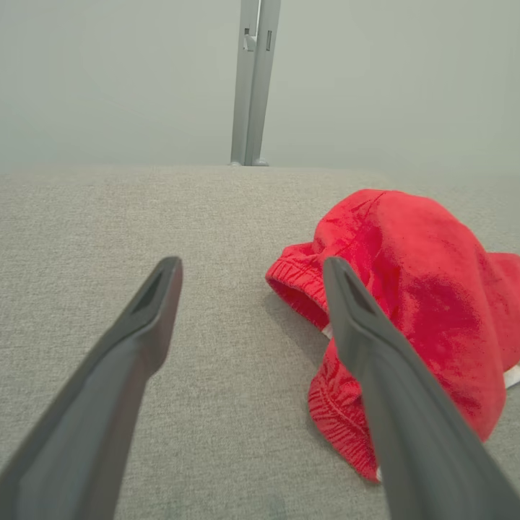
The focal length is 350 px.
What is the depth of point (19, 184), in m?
0.380
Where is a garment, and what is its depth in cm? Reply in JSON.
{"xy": [471, 302], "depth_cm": 17.3}
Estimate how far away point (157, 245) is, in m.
0.301
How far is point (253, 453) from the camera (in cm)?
18.4
